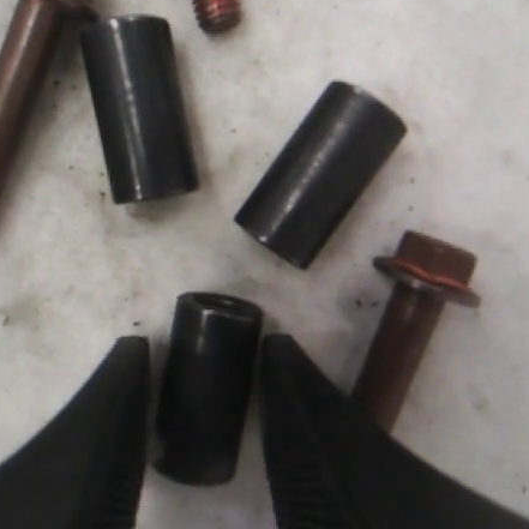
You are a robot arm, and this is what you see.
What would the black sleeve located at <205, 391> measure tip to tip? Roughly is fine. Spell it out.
Four centimetres
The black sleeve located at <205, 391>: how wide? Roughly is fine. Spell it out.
Two centimetres
